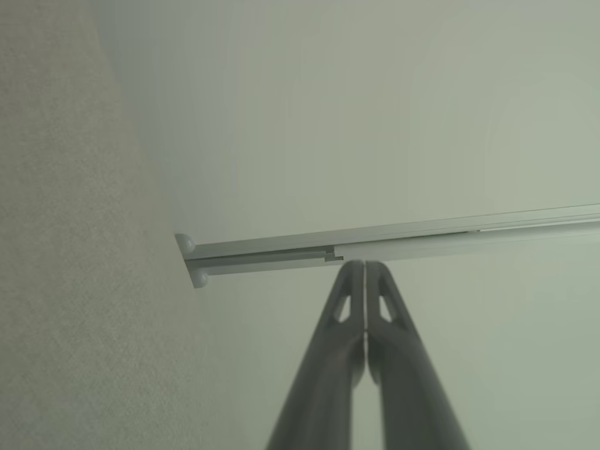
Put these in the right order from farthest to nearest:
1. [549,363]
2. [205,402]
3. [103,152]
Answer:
[549,363]
[205,402]
[103,152]

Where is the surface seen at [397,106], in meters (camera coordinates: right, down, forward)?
(0.149, -0.182, 0.579)

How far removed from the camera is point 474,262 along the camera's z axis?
66.9 centimetres

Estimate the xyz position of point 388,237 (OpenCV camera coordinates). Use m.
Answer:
(0.160, 0.024, 0.675)

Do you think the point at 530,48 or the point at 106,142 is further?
the point at 530,48

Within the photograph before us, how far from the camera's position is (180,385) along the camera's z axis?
0.35 meters

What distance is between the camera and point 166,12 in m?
0.57

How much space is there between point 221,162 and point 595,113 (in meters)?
0.61

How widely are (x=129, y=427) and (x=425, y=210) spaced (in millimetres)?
524

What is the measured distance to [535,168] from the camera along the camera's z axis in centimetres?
58.6

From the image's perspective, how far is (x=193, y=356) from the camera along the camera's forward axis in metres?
0.39

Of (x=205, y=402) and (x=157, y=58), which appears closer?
(x=205, y=402)

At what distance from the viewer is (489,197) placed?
2.026 feet

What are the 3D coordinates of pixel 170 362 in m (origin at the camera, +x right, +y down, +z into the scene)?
(-0.109, 0.119, 0.345)

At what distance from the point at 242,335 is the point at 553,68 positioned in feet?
2.40

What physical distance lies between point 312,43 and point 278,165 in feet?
0.62

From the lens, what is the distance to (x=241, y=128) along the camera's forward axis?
2.039 ft

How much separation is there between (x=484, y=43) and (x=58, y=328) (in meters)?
0.59

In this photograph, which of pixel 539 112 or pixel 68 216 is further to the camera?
pixel 539 112

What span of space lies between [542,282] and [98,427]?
72.1cm

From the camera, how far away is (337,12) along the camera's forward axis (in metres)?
0.54

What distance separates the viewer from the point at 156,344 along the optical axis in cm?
32.5

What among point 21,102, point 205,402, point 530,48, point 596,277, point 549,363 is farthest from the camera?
point 549,363
